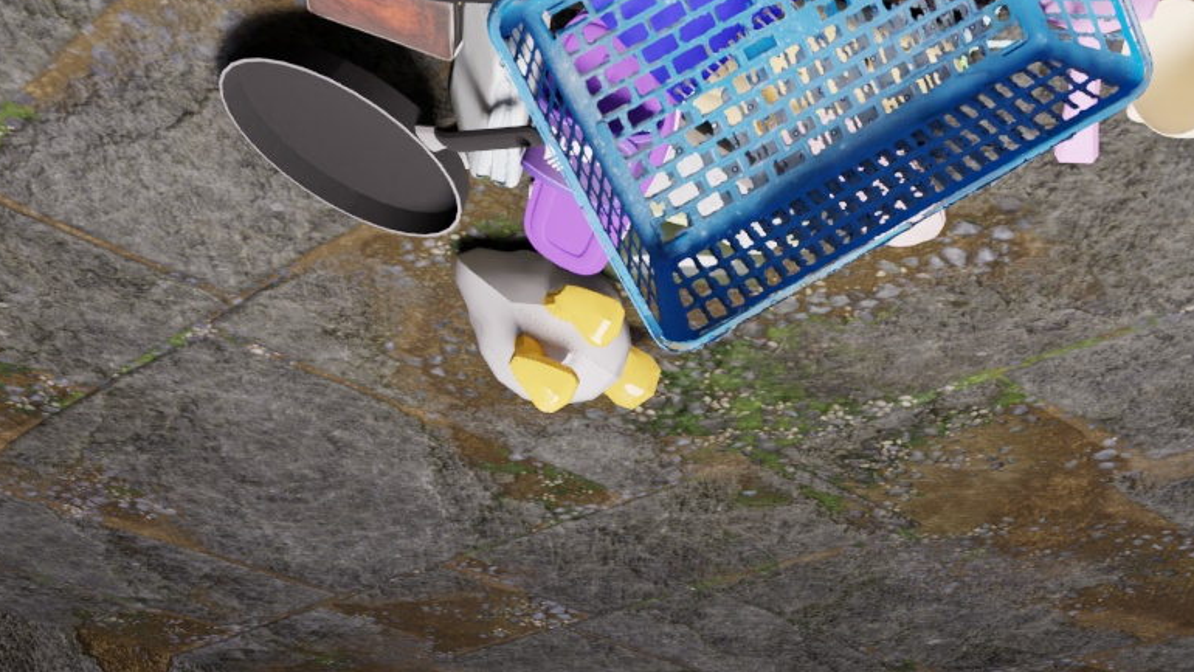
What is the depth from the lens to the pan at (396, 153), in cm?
112.7
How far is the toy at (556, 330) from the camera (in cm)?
139.9
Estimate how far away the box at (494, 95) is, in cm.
109.8
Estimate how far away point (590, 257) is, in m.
1.285
